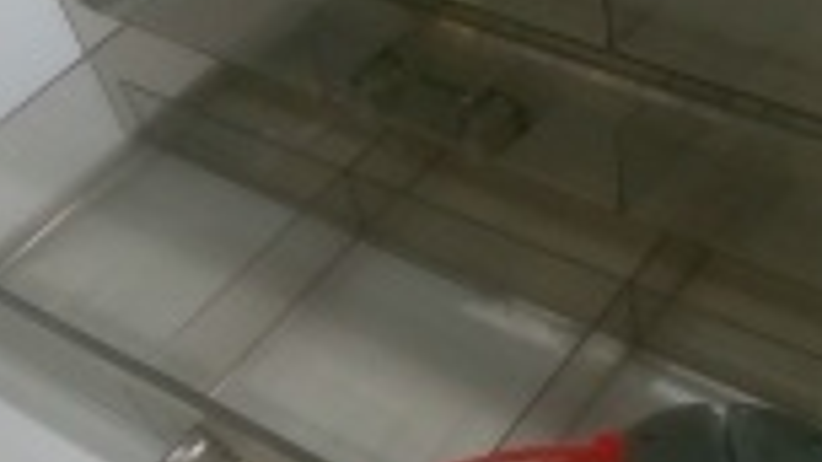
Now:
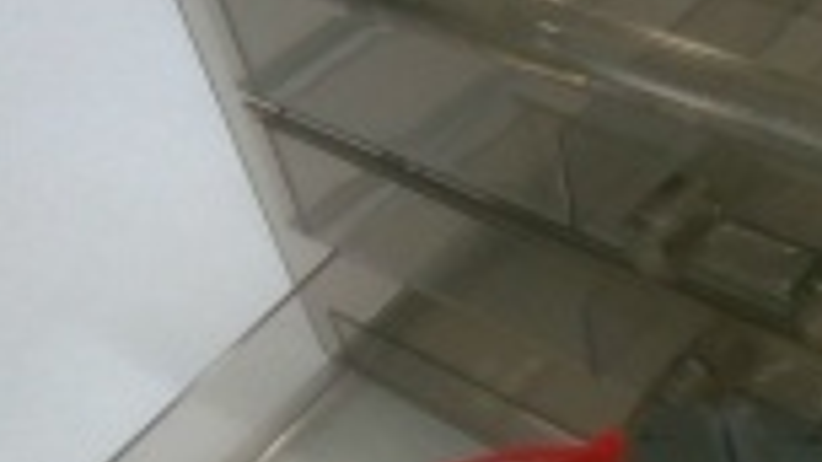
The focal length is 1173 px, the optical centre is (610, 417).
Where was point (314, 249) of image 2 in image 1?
[102, 22]
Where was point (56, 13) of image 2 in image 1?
out of view
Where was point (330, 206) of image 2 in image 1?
out of view
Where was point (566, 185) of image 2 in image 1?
out of view
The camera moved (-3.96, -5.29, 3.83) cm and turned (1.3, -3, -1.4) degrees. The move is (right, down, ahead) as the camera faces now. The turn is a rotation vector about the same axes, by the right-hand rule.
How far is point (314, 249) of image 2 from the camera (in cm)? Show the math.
Same point in image 1: (102, 22)
Lens distortion: small
Without the rotation = (102, 22) rotated by (-1.3, 3, 1.4) degrees = (186, 48)
Shift in y = 48 - 249 = -201 px
Pixels from centre = 48 - 417 = -369 px
Depth = (focal length · move down - pixels from centre · move ahead) / shift = (1173 · (-5.29) - (-369) · 3.83) / (-201) = (-6205.17 - (-1413.27)) / (-201) = -4791.9 / (-201) = 23.8 cm
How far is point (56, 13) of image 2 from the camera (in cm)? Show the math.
Same point in image 1: out of view, so can't triangulate
Depth by eye ≈ 37.1 cm
